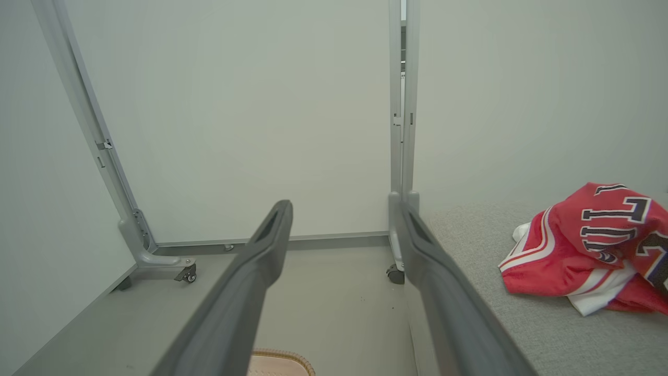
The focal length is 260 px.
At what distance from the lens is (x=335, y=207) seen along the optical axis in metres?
0.926

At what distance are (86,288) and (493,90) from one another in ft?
4.349

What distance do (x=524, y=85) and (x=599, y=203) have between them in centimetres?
64.2

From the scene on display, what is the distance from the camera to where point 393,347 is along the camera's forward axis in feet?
2.012

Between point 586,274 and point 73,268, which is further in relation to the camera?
point 73,268

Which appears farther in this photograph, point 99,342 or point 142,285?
point 142,285

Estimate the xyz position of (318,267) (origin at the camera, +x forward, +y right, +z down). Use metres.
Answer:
(0.915, -0.058, 0.288)

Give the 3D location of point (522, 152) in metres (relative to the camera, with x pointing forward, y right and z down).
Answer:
(0.807, 0.605, -0.110)

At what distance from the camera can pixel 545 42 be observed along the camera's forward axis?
27.26 inches

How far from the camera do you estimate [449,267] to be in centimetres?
7.5

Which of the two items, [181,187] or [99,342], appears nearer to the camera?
[99,342]

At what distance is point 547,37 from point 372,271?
0.864 metres

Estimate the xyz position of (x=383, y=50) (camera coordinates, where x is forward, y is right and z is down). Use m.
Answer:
(0.737, 0.143, -0.396)

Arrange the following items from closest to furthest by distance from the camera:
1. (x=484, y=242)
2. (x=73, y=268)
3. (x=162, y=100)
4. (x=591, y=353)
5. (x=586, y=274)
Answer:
1. (x=591, y=353)
2. (x=586, y=274)
3. (x=484, y=242)
4. (x=73, y=268)
5. (x=162, y=100)

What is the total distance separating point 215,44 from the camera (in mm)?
744

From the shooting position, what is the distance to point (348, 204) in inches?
36.20

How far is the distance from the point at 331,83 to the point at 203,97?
0.406m

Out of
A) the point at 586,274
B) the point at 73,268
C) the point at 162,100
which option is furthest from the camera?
the point at 162,100

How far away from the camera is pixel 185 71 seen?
772mm

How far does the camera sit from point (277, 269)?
0.090 metres

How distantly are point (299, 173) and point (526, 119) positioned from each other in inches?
29.00

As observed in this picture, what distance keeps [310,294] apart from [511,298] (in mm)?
609

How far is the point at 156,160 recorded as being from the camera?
882 mm
